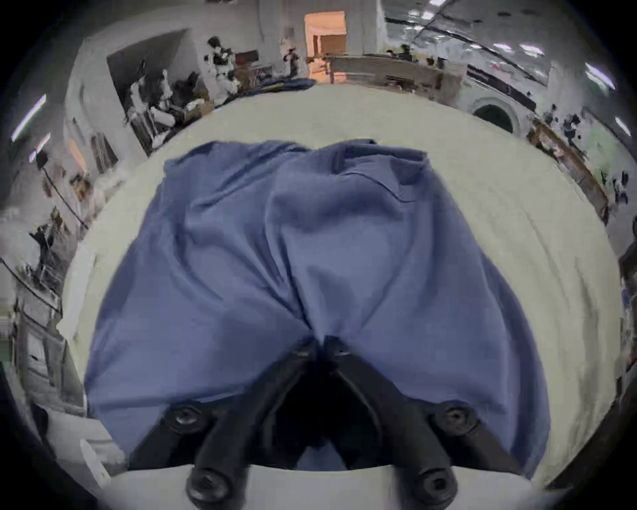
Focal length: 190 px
**Distance, the point at [437, 124] to the point at [454, 136] in inches? Return JSON.**
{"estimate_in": 2.5}

**What is the depth value of the point at [215, 103] in inches? Return JSON.**
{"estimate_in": 84.8}

**In this photo, does the point at [454, 136] lie less than 6 inches from the point the shot was taken from? Return JSON.**
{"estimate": false}

**Depth order question: does the point at [437, 124] come after the point at [218, 288] going away from the camera? Return JSON.**
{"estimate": true}

**distance camera the point at [242, 256]
In inches, please. Return JSON.**
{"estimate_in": 7.2}

**Find the distance between the point at [337, 137] and the camera. In inches, please. Return JSON.**
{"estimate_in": 9.1}

**How far away from the viewer does the point at [351, 125] sit in inches? Return JSON.**
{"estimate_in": 10.2}

**Kindly provide the distance between the point at [215, 103] and the point at [351, 125]. In inches, please. Return JSON.**
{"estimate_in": 136.7}

